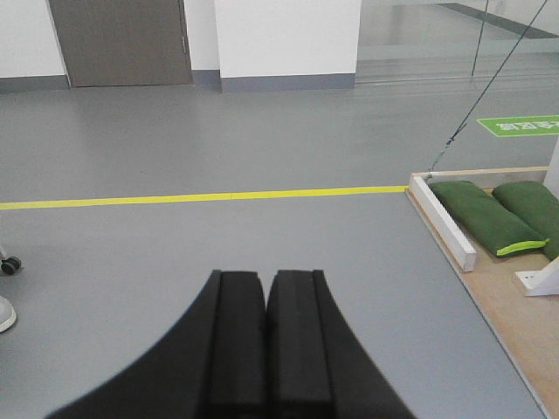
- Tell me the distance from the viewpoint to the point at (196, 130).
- 2.536 meters
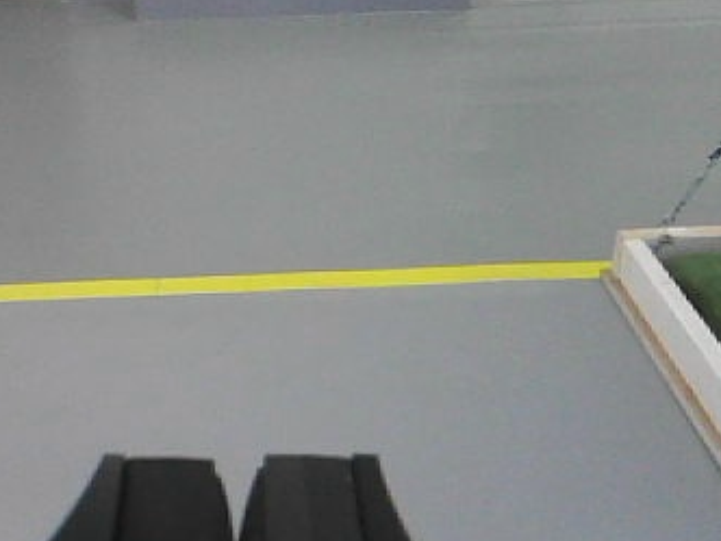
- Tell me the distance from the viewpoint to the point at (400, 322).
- 1.735 meters
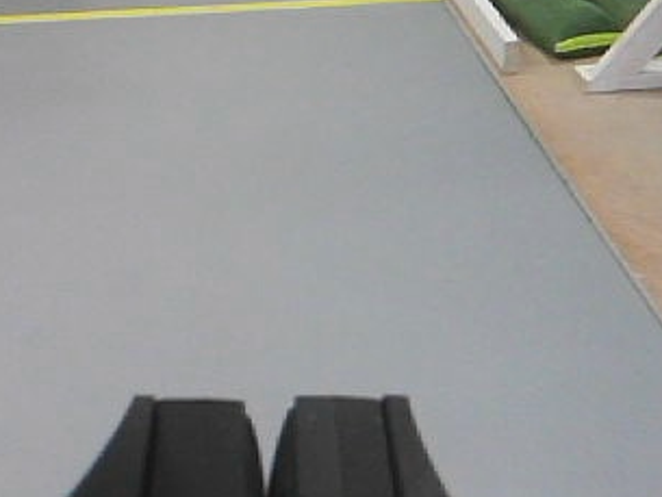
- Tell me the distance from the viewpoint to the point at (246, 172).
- 2.028 meters
